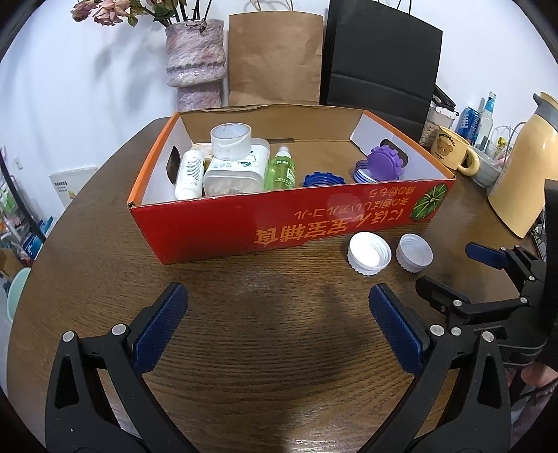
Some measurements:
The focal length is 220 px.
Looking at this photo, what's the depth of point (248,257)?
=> 7.2 in
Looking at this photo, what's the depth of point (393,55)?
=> 11.5 in
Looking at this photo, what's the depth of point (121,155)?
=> 12.4 in
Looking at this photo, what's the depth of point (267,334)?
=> 5.4 in
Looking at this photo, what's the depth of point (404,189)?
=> 6.7 in
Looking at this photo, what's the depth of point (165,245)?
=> 5.9 in
